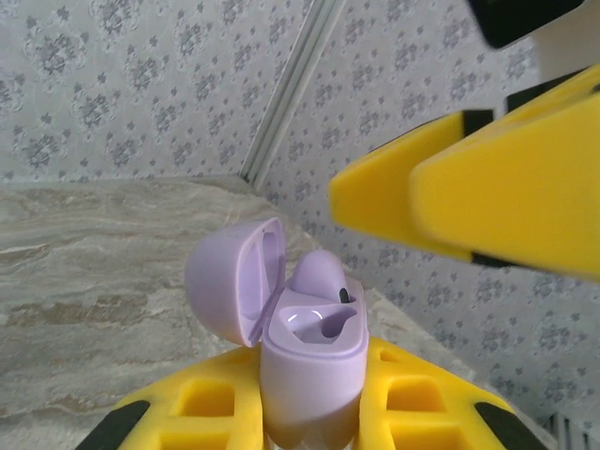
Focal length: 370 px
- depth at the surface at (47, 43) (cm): 41.4
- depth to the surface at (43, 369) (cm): 29.6
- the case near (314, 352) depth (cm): 5.8
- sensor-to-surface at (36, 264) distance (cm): 37.0
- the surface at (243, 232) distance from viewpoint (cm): 7.1
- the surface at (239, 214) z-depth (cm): 64.6
